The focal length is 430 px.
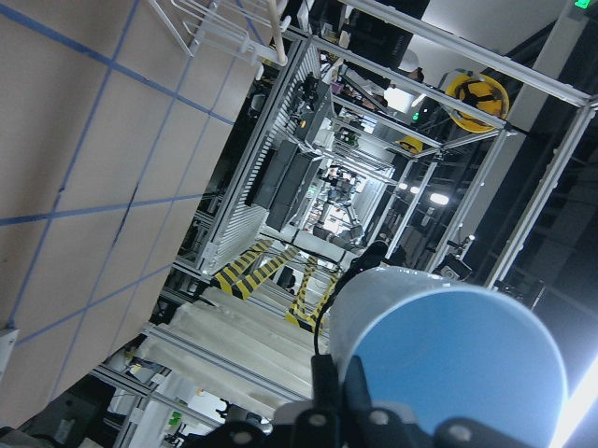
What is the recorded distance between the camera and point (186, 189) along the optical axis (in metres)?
1.556

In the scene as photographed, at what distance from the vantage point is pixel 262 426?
0.130 m

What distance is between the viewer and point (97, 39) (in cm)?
63.3

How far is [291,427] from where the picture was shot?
0.117 meters

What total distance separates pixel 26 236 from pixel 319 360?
712mm

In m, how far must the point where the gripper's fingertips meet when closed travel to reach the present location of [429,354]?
0.078

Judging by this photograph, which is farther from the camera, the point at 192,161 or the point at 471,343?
the point at 192,161

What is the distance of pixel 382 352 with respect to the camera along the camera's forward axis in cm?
22.4

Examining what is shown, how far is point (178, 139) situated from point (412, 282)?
113.0cm

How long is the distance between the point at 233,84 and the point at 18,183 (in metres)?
0.967

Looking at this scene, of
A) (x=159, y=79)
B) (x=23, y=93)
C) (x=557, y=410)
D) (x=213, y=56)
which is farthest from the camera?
(x=213, y=56)

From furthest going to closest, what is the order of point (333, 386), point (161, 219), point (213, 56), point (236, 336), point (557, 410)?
point (236, 336), point (161, 219), point (213, 56), point (557, 410), point (333, 386)

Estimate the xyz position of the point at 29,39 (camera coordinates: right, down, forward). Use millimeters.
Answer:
(-319, -219, 506)

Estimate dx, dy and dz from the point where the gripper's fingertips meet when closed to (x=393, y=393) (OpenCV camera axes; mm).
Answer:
(34, 27, 57)

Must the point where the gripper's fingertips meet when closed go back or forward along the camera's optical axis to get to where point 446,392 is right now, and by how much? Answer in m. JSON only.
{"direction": "forward", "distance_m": 0.046}

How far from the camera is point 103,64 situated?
0.678 metres

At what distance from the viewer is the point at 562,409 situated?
0.533 ft

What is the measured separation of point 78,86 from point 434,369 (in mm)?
649

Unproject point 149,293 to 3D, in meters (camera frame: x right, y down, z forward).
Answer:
(-0.599, 0.268, 1.713)

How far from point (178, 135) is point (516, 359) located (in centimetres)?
114.7

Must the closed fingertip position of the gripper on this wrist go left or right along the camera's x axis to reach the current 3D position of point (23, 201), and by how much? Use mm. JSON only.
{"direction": "left", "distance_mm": 428}

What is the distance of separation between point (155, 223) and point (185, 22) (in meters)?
0.682

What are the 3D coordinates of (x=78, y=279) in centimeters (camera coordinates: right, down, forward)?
(-51.0, 12.3, 98.7)

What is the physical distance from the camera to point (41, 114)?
1.944 feet

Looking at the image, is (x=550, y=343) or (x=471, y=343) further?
(x=471, y=343)

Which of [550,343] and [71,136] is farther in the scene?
[71,136]

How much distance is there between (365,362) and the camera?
0.220 metres
